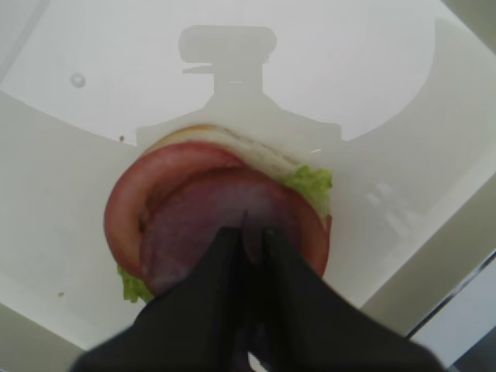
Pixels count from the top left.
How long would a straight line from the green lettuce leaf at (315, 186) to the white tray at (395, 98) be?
Approximately 5.3 centimetres.
